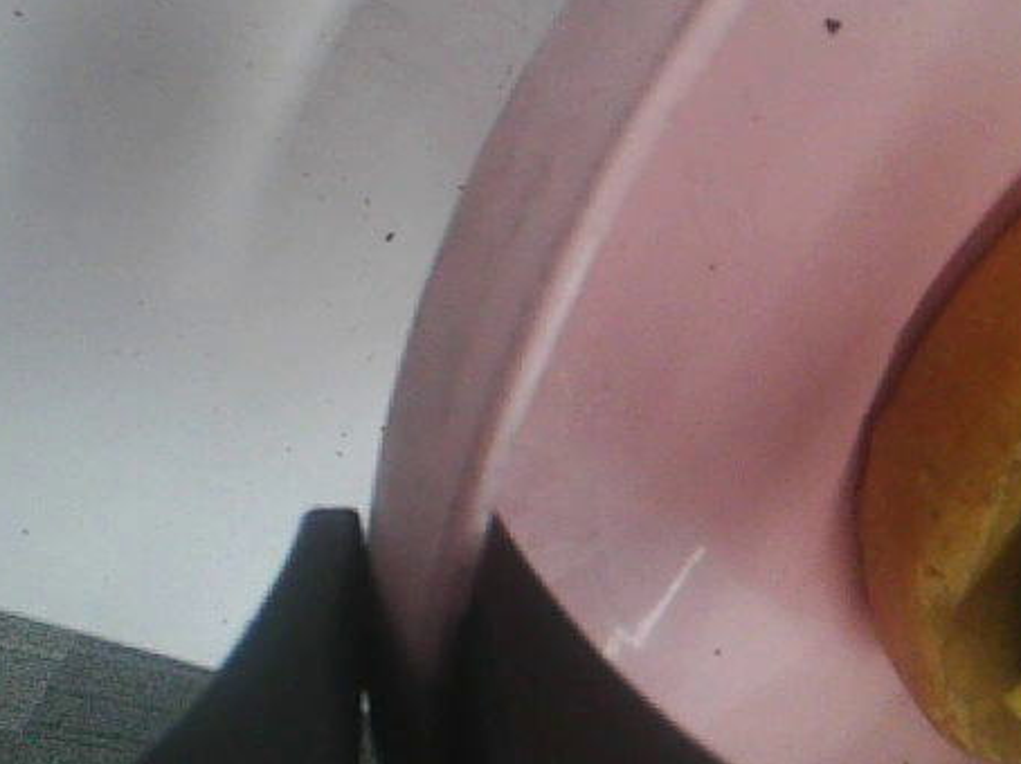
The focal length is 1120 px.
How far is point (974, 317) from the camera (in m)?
0.142
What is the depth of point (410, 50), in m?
0.206
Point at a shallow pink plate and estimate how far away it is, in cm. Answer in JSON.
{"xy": [711, 360], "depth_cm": 13.2}
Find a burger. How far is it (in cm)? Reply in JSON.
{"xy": [997, 513], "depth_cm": 13.6}
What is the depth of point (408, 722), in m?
0.092
